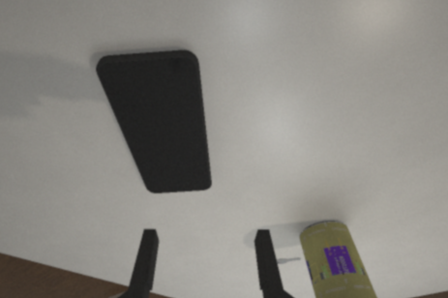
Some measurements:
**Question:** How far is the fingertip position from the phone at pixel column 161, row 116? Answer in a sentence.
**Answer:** It's 10.3cm.

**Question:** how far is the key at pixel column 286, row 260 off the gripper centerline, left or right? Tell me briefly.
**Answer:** 12.7cm right, more or less.

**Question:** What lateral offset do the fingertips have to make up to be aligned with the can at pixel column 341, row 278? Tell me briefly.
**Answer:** Around 14.8cm right.

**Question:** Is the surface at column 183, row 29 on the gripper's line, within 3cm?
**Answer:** no

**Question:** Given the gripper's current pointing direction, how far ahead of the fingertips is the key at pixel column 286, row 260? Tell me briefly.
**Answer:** Still 10.7cm.

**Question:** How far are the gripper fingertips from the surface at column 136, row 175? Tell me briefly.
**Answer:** Around 14.5cm to the surface at column 136, row 175.

